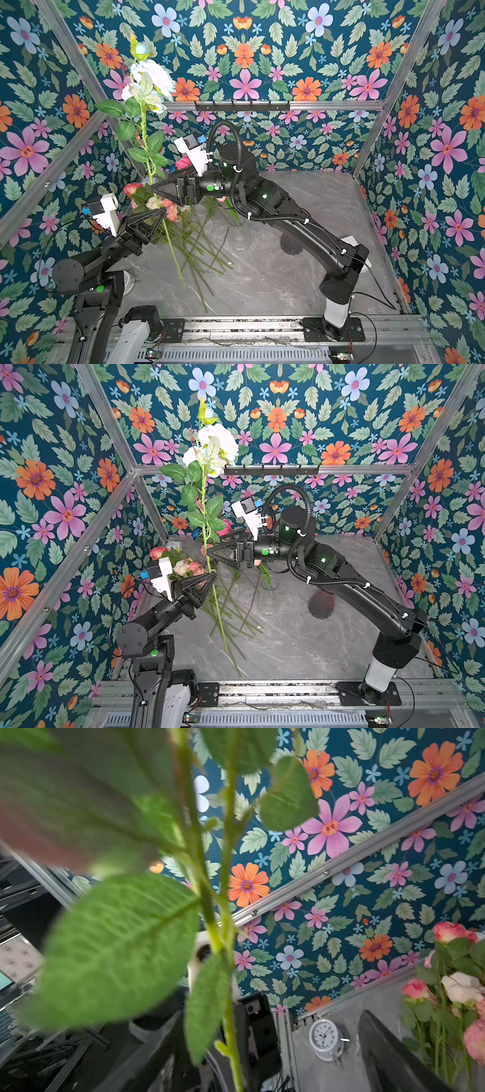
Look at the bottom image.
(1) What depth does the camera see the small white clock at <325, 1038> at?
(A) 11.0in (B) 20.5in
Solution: B
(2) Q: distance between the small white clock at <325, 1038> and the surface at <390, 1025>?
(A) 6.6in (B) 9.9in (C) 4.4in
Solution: A
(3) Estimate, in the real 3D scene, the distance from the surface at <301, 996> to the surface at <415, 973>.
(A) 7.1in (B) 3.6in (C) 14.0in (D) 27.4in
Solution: C
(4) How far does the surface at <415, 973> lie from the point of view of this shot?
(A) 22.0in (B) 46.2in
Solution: A
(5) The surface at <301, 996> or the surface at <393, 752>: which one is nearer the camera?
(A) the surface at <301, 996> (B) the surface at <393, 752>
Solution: B
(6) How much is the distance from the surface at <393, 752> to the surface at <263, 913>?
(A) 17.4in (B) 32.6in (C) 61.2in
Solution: A
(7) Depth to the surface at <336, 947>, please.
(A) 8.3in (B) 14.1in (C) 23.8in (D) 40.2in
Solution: C
